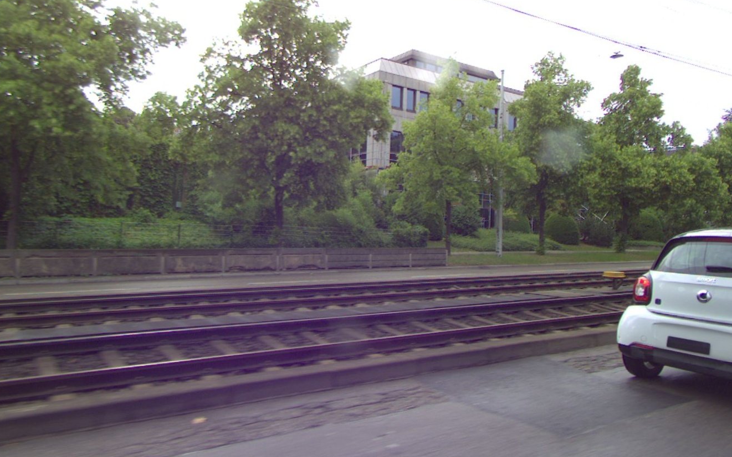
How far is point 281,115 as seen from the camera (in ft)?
67.3

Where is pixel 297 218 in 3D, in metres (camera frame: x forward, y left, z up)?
(31.48, 4.05, 0.57)

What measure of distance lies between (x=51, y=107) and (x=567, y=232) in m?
37.7

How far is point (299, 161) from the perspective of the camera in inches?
791

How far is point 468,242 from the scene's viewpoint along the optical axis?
35129mm

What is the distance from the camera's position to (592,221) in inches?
1774

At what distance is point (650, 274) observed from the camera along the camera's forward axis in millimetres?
4750

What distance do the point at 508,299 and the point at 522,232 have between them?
32395 millimetres

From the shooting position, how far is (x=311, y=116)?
66.8 feet

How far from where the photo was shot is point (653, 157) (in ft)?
113

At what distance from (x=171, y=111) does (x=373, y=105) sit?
25.7 ft

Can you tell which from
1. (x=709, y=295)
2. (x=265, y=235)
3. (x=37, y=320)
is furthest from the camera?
(x=265, y=235)

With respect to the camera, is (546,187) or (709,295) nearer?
(709,295)

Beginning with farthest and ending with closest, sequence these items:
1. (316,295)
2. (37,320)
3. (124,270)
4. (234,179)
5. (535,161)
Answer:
(535,161) > (234,179) > (124,270) > (316,295) > (37,320)

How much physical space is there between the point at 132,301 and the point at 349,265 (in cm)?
1239

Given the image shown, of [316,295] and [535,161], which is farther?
[535,161]

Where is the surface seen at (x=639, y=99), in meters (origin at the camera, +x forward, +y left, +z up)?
(35.74, -16.76, 7.69)

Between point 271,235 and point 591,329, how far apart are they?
1824 centimetres

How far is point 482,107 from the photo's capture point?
1069 inches

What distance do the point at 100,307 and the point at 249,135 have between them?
12888 millimetres

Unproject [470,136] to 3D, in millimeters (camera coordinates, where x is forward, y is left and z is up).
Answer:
(26169, -4809, 4127)

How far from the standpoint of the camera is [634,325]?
15.7 feet

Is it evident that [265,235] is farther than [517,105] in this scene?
No
